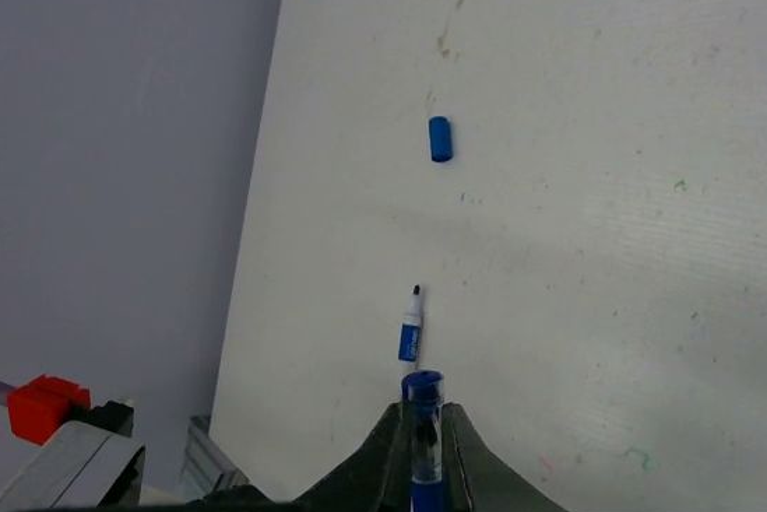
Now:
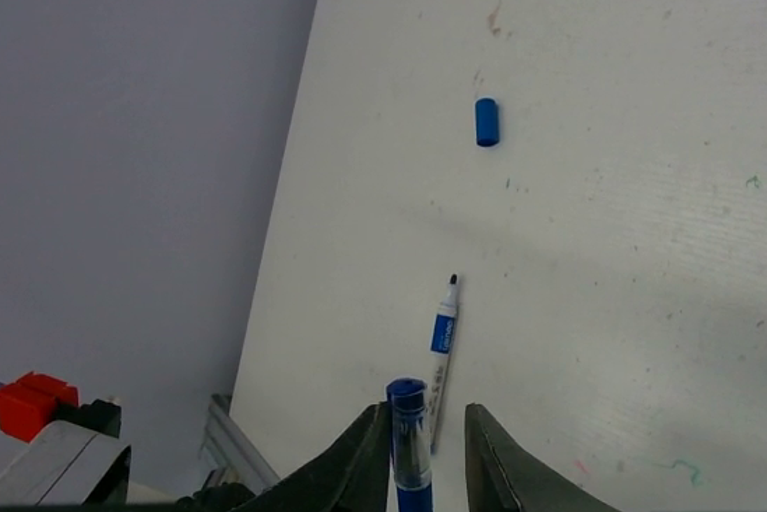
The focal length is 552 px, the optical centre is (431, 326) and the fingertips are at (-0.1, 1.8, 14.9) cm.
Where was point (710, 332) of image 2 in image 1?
[651, 326]
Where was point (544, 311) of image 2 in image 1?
[501, 315]
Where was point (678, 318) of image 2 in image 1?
[622, 315]
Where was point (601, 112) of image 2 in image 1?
[544, 126]
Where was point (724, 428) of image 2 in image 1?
[668, 416]
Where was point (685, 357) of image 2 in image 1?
[631, 351]
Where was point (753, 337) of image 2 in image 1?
[689, 329]
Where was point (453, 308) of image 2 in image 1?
[417, 317]
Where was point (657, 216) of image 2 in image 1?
[599, 220]
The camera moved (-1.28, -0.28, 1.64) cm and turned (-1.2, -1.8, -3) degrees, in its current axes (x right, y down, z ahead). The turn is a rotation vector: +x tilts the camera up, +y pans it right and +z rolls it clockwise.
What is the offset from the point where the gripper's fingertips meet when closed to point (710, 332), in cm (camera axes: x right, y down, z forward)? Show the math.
Same point in image 1: (651, 326)
Lens distortion: small
Corrected for the turn = (651, 326) rotated by (1.2, 1.8, 3) degrees = (671, 326)
Shift in x = 671 - 710 = -39 px
Pixels from centre = 671 - 431 = 240 px
Depth = (focal length * move right - pixels from centre * move ahead) / shift = (552 * (-1.28) - 240 * 1.64) / (-39) = (-706.56 - 393.6) / (-39) = -1100.16 / (-39) = 28.2 cm
Right of the camera = (x - centre x) * depth / focal length = (710 - 431) * 28.2 / 552 = 14.3 cm
Down from the camera = (y - centre y) * depth / focal length = (332 - 326) * 28.2 / 552 = 0.3 cm
Offset = (right, down, depth) - fingertips = (14.3, 0.3, 28.2) - (-0.1, 1.8, 14.9) = (14.4, -1.5, 13.3) cm
Between the fingers? no
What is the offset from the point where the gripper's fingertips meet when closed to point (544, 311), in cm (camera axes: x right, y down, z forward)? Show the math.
Same point in image 1: (501, 315)
Lens distortion: small
Corrected for the turn = (501, 315) rotated by (1.2, 1.8, 3) degrees = (520, 308)
Shift in x = 520 - 544 = -24 px
Pixels from centre = 520 - 431 = 89 px
Depth = (focal length * move right - pixels from centre * move ahead) / shift = (552 * (-1.28) - 89 * 1.64) / (-24) = (-706.56 - 145.96) / (-24) = -852.52 / (-24) = 35.5 cm
Right of the camera = (x - centre x) * depth / focal length = (544 - 431) * 35.5 / 552 = 7.3 cm
Down from the camera = (y - centre y) * depth / focal length = (311 - 326) * 35.5 / 552 = -1.0 cm
Offset = (right, down, depth) - fingertips = (7.3, -1.0, 35.5) - (-0.1, 1.8, 14.9) = (7.4, -2.8, 20.6) cm
Between the fingers? no
